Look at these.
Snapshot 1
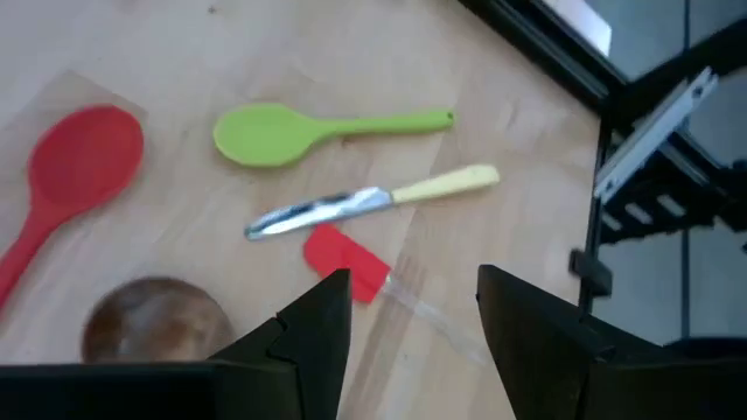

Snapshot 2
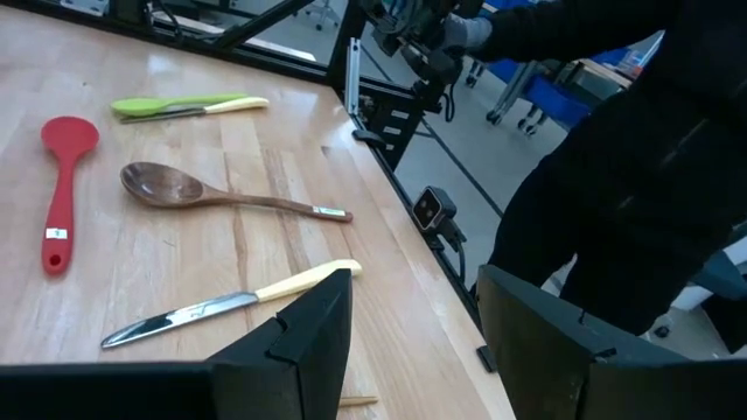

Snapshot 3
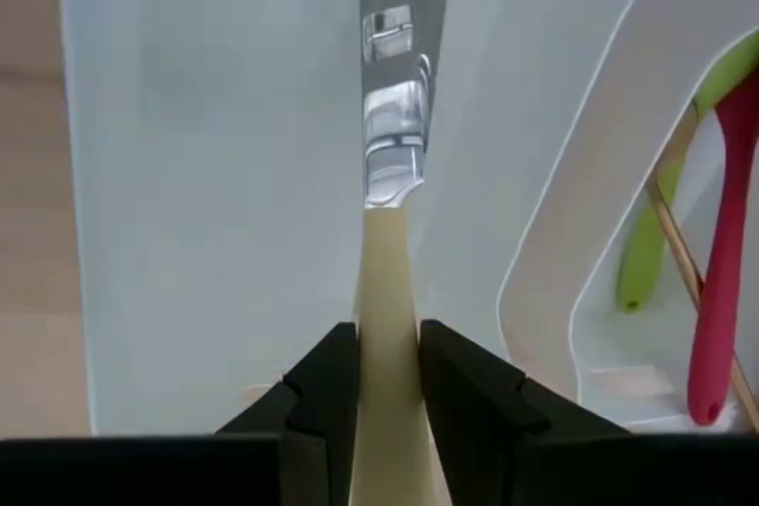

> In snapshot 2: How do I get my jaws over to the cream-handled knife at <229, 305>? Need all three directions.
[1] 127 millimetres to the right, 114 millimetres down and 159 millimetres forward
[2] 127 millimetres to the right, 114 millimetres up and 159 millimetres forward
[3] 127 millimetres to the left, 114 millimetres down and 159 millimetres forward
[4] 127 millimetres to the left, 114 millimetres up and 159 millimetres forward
[3] 127 millimetres to the left, 114 millimetres down and 159 millimetres forward
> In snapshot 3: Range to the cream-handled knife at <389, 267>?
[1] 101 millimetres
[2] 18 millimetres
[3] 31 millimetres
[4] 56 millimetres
[1] 101 millimetres
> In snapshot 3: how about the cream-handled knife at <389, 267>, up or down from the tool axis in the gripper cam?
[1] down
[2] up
[2] up
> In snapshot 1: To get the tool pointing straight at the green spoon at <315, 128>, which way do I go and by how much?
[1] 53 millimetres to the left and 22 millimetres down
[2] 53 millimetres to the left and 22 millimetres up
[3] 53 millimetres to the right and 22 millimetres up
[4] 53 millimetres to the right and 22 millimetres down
[2] 53 millimetres to the left and 22 millimetres up
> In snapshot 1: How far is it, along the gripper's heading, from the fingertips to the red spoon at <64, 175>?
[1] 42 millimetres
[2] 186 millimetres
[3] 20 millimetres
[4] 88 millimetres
[4] 88 millimetres
